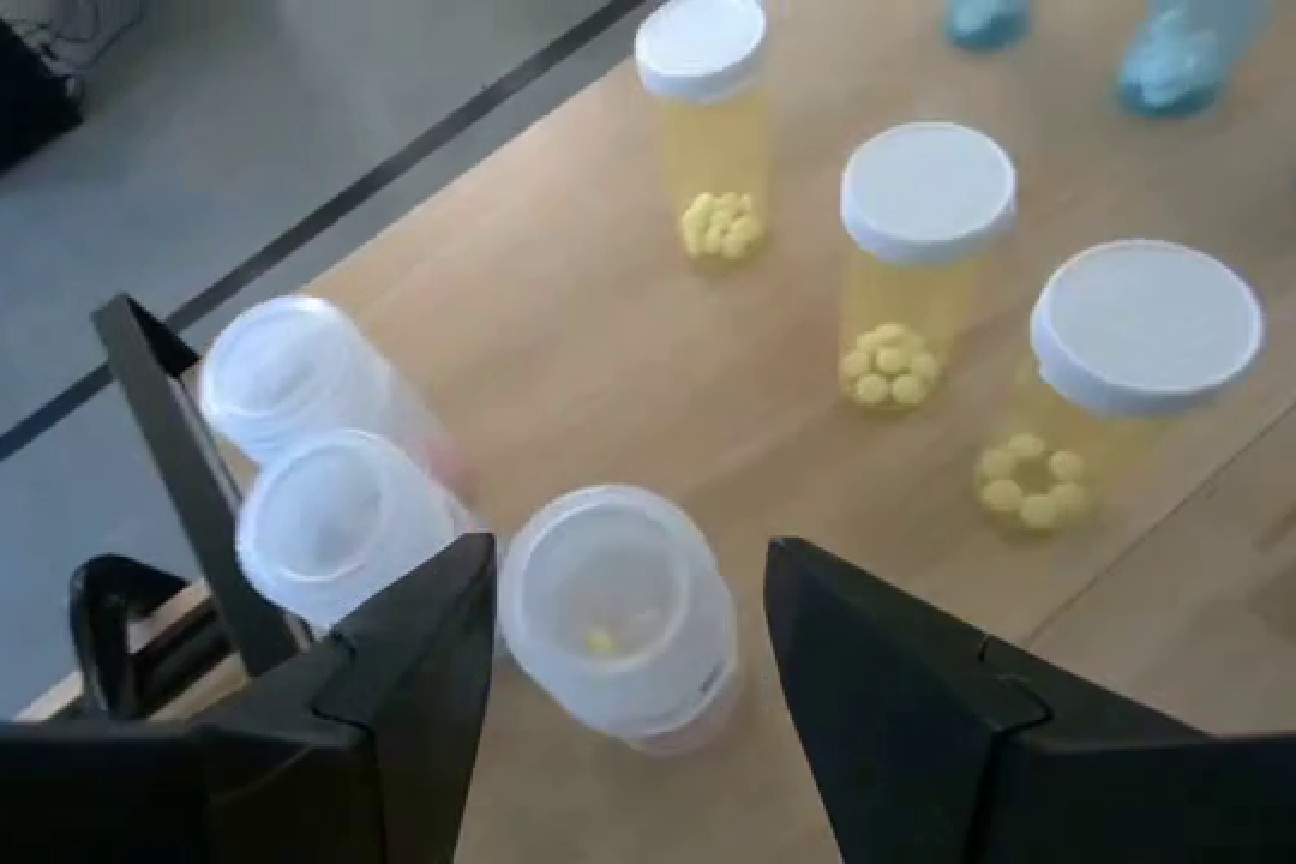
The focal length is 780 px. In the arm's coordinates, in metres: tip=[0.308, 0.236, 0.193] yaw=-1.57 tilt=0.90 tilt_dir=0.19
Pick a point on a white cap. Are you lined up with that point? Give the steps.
White cap: at (1148, 313)
Spot straight below the gripper: (646, 576)
Error right in the image: about 0.072 m
Error up in the image: about 0.030 m
Image right, in the arm's axes = (cos(yaw), sin(yaw)) = (cos(-1.57), sin(-1.57)) = (0.001, -1.000)
Image up, in the arm's axes = (-sin(yaw), cos(yaw)) = (1.000, 0.001)
Move = error right * image right + error up * image up = 0.072 * (0.001, -1.000) + 0.030 * (1.000, 0.001) = (0.030, -0.072) m
Target = tip + move = (0.308, 0.236) + (0.030, -0.072) = (0.338, 0.164) m
Distance to move = sqrt(0.030^2 + (-0.072)^2) = 0.078 m
Lined up (within 0.02 m)? 0.078 >= 0.02, so no
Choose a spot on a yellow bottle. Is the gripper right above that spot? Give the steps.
Yellow bottle: at (930, 181)
Spot straight below the gripper: (646, 576)
Error right in the image: about 0.050 m
Error up in the image: about 0.061 m
Image right, in the arm's axes = (cos(yaw), sin(yaw)) = (cos(-1.57), sin(-1.57)) = (0.001, -1.000)
Image up, in the arm's axes = (-sin(yaw), cos(yaw)) = (1.000, 0.001)
Move = error right * image right + error up * image up = 0.050 * (0.001, -1.000) + 0.061 * (1.000, 0.001) = (0.061, -0.050) m
Target = tip + move = (0.308, 0.236) + (0.061, -0.050) = (0.369, 0.186) m
Distance to move = sqrt(0.061^2 + (-0.050)^2) = 0.079 m
Lined up (within 0.02 m)? 0.079 >= 0.02, so no
